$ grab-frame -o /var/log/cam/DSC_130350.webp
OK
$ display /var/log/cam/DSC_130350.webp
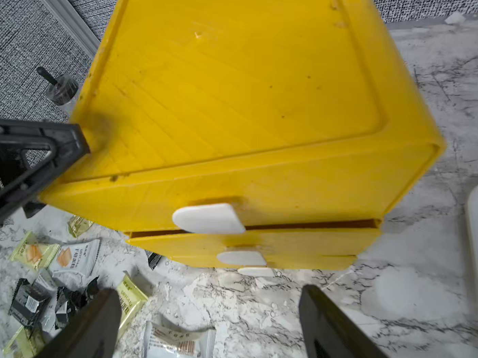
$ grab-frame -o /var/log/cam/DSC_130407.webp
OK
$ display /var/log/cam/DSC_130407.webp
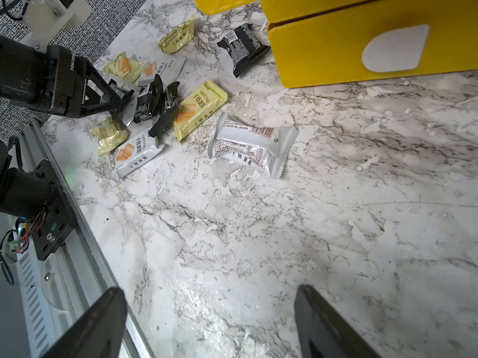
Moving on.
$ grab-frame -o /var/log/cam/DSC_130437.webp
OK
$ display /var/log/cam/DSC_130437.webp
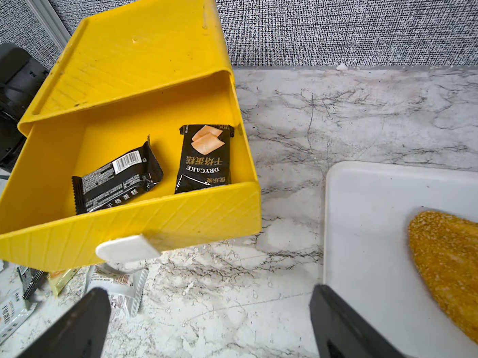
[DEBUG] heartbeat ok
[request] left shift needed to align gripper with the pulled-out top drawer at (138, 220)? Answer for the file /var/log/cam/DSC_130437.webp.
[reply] Yes.
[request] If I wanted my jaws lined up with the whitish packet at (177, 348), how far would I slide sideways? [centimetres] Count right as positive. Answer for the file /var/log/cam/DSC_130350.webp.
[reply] -3.7
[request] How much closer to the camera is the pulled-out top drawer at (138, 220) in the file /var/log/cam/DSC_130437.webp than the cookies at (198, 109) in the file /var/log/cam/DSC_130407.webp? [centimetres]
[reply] 16.0
